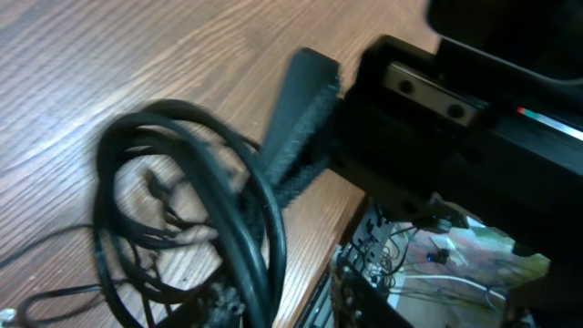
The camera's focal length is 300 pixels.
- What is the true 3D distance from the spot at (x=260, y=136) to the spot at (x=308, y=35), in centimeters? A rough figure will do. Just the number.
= 21
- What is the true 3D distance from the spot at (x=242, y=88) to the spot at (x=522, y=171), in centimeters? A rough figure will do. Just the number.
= 37
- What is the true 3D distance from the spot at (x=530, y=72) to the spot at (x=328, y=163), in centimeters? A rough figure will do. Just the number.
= 9
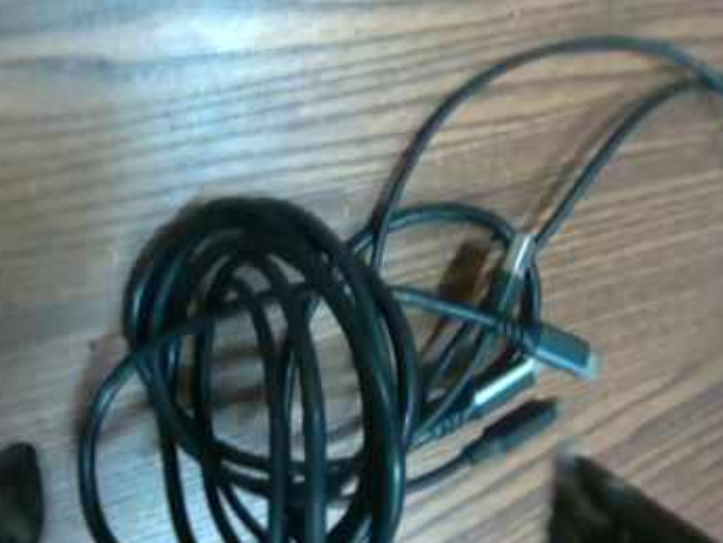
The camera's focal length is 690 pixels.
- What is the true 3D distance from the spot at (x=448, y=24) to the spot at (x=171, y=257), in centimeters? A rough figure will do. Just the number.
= 11
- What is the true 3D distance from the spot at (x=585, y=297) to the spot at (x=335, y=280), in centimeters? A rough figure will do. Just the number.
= 13
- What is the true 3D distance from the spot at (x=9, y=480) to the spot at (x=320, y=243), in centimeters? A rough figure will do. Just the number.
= 11
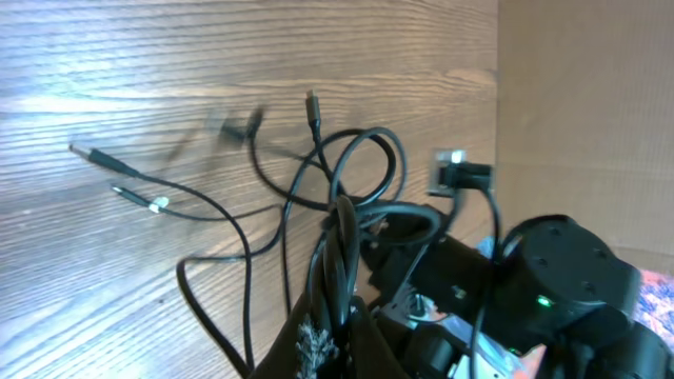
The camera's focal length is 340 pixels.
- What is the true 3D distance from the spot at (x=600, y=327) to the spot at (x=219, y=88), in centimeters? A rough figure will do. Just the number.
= 38
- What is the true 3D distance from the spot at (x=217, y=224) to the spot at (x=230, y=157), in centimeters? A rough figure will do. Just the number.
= 7
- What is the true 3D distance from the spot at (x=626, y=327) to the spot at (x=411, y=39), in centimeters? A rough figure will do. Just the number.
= 50
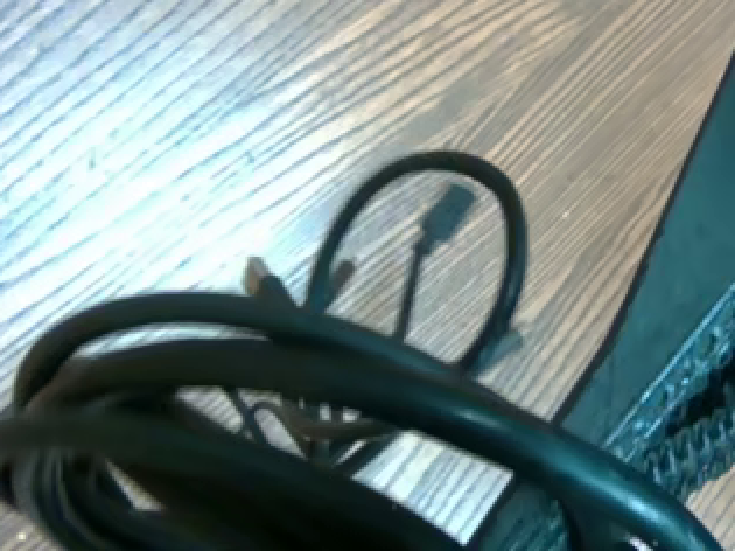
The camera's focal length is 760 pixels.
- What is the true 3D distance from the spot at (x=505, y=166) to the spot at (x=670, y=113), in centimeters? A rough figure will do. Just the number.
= 11
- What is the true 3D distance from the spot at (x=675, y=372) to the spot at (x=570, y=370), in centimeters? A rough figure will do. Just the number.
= 32
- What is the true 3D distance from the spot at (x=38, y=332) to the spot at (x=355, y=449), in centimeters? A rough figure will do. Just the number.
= 14
